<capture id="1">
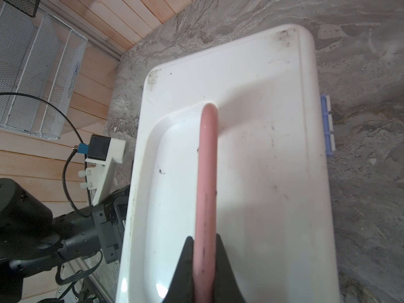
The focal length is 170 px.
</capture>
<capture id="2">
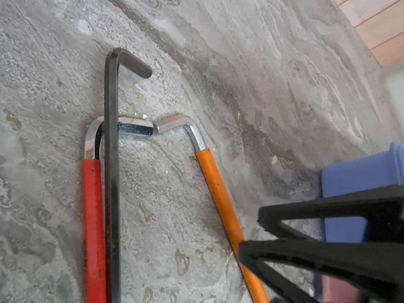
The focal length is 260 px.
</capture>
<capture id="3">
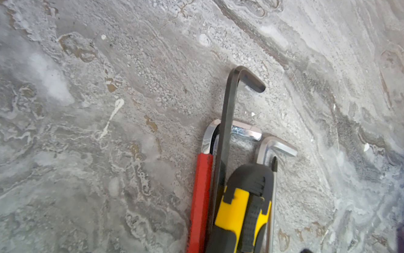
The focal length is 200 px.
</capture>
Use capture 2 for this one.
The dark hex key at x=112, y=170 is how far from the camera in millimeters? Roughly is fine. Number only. 146
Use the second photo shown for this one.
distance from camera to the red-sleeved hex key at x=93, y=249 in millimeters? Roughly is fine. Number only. 130
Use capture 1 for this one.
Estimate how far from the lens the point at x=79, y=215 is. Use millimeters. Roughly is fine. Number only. 214
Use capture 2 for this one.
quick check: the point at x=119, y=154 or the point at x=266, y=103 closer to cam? point at x=119, y=154
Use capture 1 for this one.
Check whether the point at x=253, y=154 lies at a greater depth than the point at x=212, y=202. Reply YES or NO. YES
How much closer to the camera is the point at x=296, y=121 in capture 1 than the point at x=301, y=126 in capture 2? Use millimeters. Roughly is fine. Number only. 263
